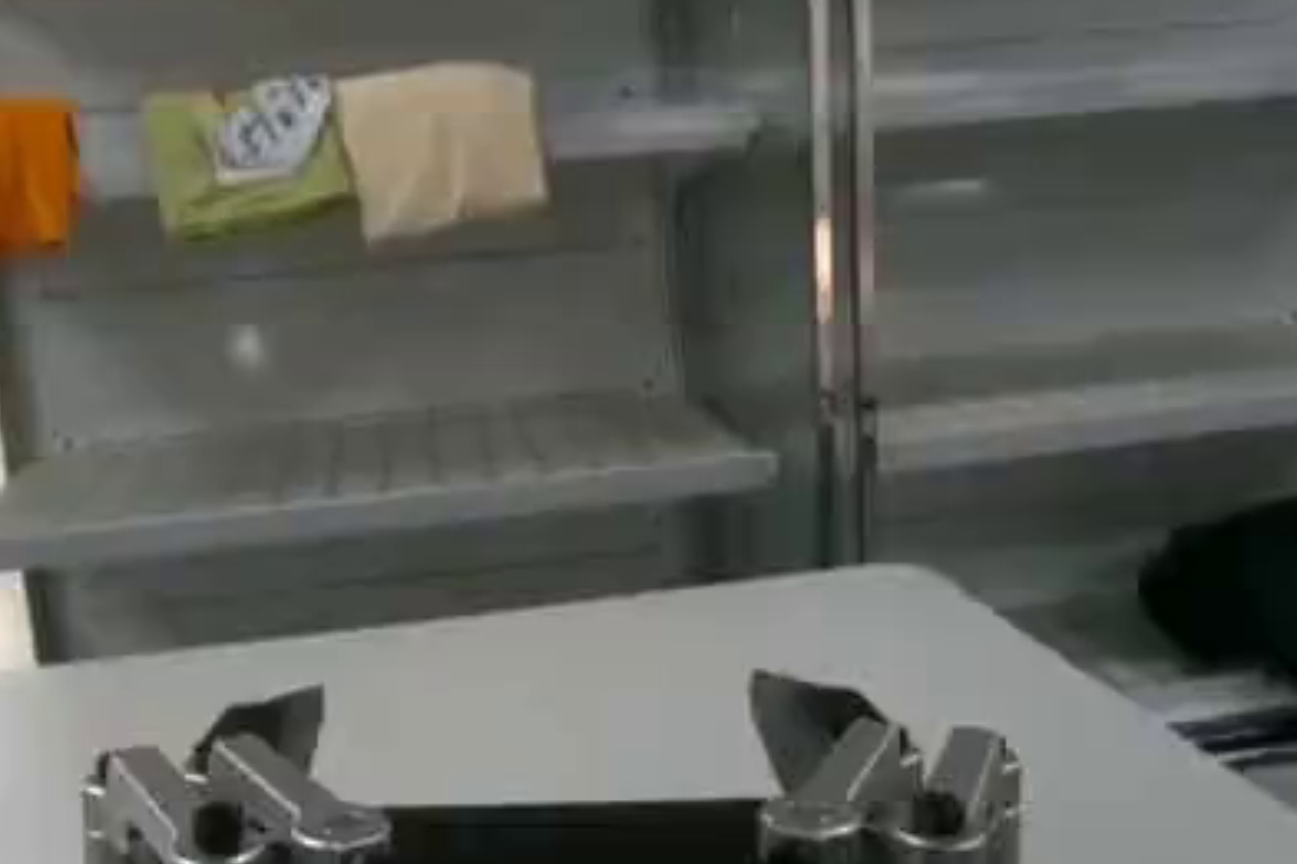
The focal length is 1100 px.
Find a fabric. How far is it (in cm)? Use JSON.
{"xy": [441, 124], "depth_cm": 108.4}
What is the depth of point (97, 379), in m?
1.469
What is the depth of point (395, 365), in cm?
150.5
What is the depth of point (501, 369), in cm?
152.1
